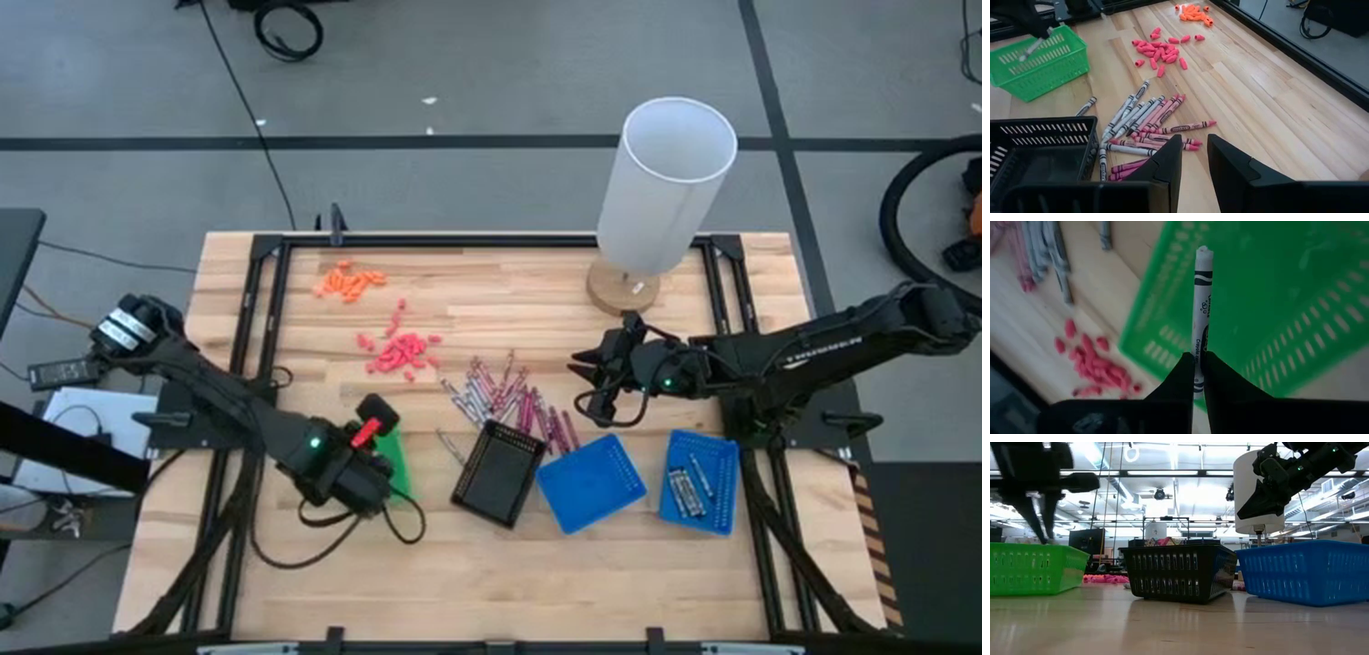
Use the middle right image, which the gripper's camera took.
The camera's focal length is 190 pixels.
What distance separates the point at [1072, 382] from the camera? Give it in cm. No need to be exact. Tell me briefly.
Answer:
Somewhere near 32 cm.
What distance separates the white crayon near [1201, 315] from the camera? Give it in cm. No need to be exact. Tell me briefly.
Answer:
Somewhere near 9 cm.
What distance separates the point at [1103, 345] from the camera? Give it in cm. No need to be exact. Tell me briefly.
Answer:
Somewhere near 24 cm.
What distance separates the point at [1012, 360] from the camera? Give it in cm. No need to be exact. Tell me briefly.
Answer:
Somewhere near 37 cm.
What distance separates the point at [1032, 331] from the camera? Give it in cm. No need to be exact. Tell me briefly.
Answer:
Somewhere near 30 cm.
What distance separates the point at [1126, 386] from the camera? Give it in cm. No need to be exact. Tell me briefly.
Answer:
Somewhere near 25 cm.
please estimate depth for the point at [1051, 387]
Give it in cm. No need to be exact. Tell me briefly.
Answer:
About 36 cm.
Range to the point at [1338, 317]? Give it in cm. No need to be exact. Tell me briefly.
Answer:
11 cm or so.
